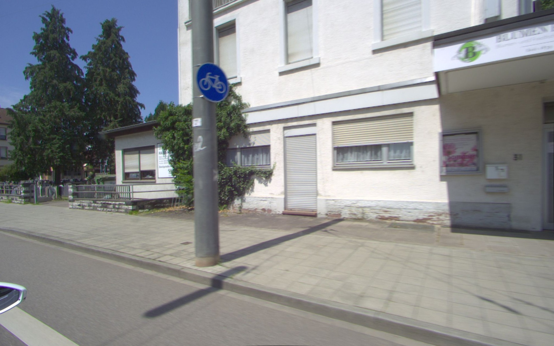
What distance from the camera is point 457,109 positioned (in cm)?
668

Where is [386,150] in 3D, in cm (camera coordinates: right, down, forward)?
(294, -70, 760)

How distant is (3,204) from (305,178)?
1764cm

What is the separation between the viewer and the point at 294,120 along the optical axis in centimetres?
897

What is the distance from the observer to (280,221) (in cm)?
815

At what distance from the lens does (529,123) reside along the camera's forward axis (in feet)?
19.7

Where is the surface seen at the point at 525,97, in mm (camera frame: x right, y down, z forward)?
(5297, -1648, 6037)

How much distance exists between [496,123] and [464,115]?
2.08 feet

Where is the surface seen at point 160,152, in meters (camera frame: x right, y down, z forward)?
(-5.17, -1.12, 12.54)

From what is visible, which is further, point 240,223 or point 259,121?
point 259,121

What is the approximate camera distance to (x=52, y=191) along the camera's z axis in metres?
16.8

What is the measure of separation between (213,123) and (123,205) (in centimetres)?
806

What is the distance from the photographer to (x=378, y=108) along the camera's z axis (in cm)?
761

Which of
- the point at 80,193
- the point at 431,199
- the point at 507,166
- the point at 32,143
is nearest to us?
the point at 507,166

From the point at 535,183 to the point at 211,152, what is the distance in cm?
667

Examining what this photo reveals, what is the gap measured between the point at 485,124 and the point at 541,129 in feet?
3.20

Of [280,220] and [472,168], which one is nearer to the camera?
[472,168]

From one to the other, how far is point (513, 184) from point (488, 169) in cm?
56

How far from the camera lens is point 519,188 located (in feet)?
20.1

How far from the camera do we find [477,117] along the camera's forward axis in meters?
6.49

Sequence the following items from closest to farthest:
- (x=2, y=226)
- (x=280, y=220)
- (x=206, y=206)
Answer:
1. (x=206, y=206)
2. (x=280, y=220)
3. (x=2, y=226)

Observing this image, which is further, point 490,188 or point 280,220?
point 280,220

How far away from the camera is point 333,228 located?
704cm
